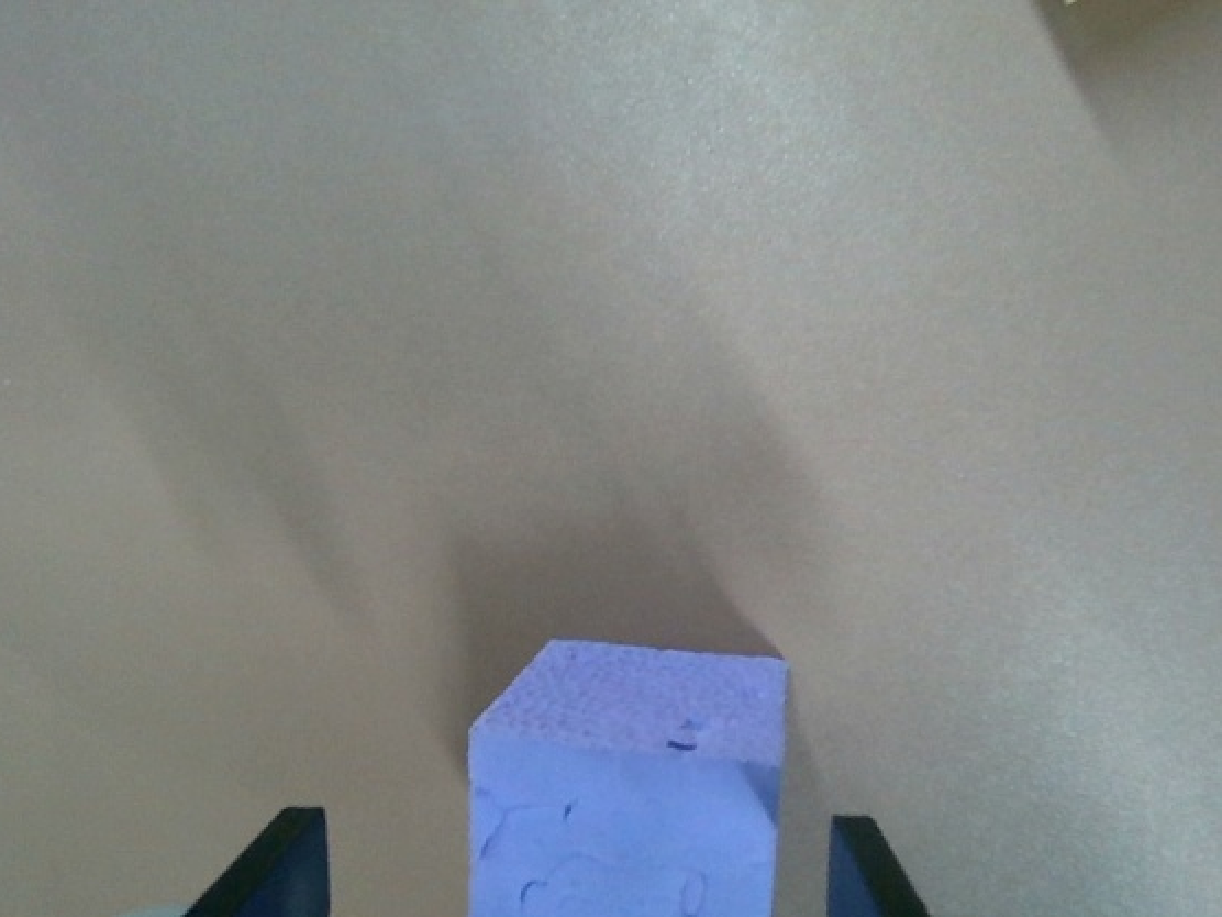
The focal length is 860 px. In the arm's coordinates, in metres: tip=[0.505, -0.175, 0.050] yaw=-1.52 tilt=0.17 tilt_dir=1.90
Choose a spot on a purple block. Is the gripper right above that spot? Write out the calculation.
Purple block: pixel (627, 856)
Where the gripper would land: (579, 859)
Offset right in the image ≈ 0.010 m
Offset up in the image ≈ 0.003 m
Image right, in the arm's axes = (cos(yaw), sin(yaw)) = (cos(-1.52), sin(-1.52)) = (0.051, -0.999)
Image up, in the arm's axes = (-sin(yaw), cos(yaw)) = (0.999, 0.051)
Move = offset right × image right + offset up × image up = 0.010 × (0.051, -0.999) + 0.003 × (0.999, 0.051) = (0.004, -0.010) m
Goal = tip + move = (0.505, -0.175) + (0.004, -0.010) = (0.509, -0.185) m
Distance to move = √(0.004² + (-0.010)²) = 0.011 m
Lined up (within 0.02 m)? 0.011 < 0.02, so yes
